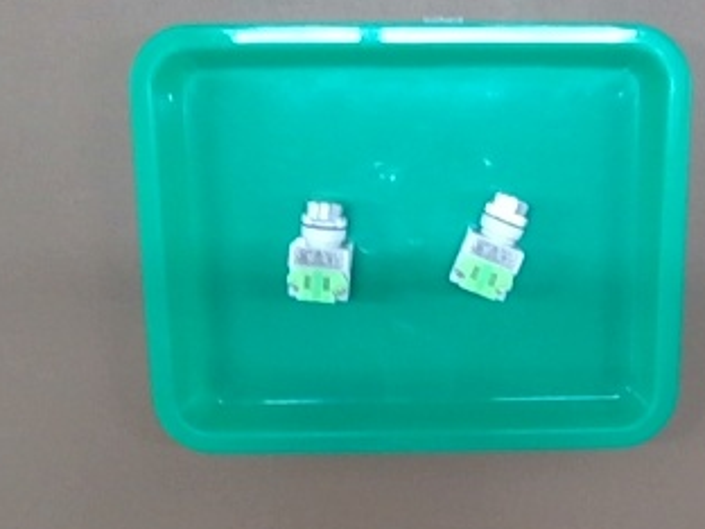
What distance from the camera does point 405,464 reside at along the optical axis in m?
0.592

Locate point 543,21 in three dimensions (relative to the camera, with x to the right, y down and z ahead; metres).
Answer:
(0.118, -0.150, 0.532)

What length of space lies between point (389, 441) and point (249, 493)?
11.1 cm

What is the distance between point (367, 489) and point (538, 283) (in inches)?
7.21

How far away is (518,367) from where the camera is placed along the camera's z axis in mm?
573

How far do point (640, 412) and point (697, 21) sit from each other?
249 mm

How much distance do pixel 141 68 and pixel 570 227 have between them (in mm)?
278

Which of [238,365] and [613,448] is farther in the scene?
[238,365]

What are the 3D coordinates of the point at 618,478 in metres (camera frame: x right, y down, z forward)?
(0.182, 0.147, 0.581)

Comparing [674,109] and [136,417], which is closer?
[674,109]

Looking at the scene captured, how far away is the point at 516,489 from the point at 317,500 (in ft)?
0.447

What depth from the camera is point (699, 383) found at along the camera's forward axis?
0.564m

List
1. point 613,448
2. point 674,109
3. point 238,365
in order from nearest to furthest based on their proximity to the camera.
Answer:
point 674,109
point 613,448
point 238,365

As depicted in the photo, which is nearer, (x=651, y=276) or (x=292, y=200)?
(x=651, y=276)

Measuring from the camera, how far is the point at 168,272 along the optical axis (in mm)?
555

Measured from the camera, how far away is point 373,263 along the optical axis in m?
0.569

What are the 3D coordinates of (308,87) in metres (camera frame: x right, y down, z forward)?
(-0.026, -0.110, 0.553)

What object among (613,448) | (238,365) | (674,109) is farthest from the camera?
(238,365)

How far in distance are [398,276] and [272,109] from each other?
13.2 cm

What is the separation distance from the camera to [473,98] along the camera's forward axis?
0.545 metres

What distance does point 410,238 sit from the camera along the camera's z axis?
0.564 m

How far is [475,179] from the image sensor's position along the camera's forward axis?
554 millimetres

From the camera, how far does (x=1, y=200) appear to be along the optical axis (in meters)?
0.584
